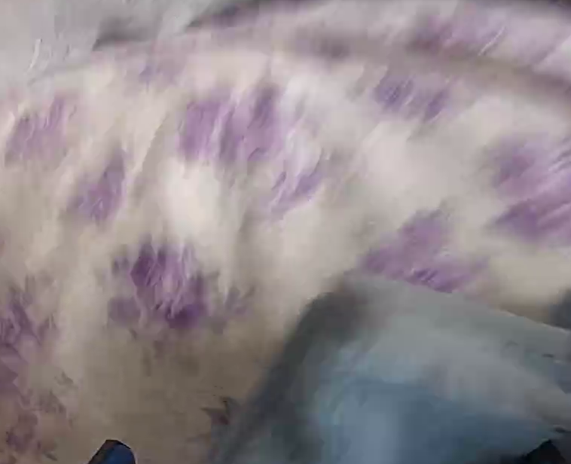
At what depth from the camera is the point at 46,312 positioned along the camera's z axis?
0.182 meters

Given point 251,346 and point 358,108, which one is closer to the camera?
point 251,346

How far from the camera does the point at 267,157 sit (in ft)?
0.705

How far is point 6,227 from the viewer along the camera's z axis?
0.760ft

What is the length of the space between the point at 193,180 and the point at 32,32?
35.7cm

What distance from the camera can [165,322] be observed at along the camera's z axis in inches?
6.66

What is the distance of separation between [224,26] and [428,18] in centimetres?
14.2

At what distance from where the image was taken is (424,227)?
180 millimetres

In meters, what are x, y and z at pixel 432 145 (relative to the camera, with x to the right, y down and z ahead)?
(0.065, -0.041, 0.203)

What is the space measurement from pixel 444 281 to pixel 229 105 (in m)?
0.147

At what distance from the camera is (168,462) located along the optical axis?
136mm

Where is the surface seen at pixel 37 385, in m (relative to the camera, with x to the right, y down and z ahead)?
(-0.101, 0.056, 0.159)

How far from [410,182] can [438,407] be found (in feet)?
0.405

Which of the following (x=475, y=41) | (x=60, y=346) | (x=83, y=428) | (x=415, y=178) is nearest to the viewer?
(x=83, y=428)

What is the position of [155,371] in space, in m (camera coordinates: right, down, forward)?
(-0.048, 0.049, 0.157)

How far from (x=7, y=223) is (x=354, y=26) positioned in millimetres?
231

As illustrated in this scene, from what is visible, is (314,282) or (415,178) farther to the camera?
(415,178)

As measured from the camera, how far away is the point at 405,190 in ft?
0.631

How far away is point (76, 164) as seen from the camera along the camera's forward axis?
0.241 metres

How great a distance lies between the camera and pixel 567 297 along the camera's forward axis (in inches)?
5.79

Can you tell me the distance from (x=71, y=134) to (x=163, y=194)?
10.2 cm

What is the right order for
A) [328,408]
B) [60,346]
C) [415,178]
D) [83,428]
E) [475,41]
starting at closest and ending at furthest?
[328,408] < [83,428] < [60,346] < [415,178] < [475,41]

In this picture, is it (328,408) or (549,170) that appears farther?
(549,170)
